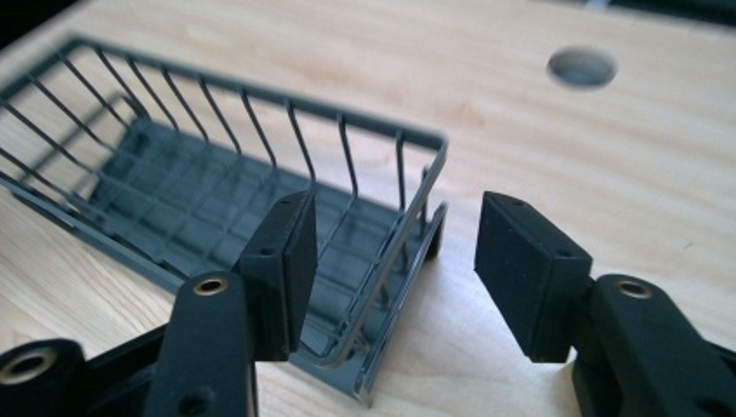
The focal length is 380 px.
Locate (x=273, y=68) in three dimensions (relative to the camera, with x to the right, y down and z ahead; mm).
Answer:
(-86, -128, 344)

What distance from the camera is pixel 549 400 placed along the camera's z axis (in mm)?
180

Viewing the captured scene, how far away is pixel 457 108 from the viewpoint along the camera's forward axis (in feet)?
0.952

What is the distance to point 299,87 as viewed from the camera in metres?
0.326

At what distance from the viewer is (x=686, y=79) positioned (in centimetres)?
28.0

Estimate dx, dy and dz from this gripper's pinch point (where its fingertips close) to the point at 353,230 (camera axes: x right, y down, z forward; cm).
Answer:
(-1.7, 0.7, 11.6)

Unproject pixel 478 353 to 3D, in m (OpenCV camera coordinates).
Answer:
(0.057, 0.075, 0.195)

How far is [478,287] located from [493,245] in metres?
0.126

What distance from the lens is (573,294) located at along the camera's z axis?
0.074 metres

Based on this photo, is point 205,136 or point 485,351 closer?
point 485,351

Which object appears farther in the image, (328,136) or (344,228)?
(328,136)

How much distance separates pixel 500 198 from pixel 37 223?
33.8cm

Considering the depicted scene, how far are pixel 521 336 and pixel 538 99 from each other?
0.822 feet

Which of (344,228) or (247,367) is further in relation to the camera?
(344,228)

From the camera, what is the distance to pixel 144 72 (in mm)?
365

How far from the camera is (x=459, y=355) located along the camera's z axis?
7.69 inches

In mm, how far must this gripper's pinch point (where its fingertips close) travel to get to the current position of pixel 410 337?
111

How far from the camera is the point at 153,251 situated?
0.223 meters

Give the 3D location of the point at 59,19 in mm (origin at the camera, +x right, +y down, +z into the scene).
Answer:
(-363, -222, 443)

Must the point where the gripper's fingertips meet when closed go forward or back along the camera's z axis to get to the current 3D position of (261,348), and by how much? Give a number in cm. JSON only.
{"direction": "back", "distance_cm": 3.4}

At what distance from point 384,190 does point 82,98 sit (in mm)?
313

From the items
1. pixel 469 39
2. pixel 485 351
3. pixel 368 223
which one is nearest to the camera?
pixel 485 351

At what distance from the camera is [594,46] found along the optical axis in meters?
0.310

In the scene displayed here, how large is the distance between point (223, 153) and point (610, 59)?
0.305 meters

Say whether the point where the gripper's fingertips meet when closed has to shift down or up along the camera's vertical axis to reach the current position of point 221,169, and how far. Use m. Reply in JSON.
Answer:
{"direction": "up", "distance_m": 0.031}

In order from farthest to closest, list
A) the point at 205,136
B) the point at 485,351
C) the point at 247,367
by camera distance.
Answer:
the point at 205,136 → the point at 485,351 → the point at 247,367

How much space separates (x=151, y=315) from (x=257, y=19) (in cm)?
31.0
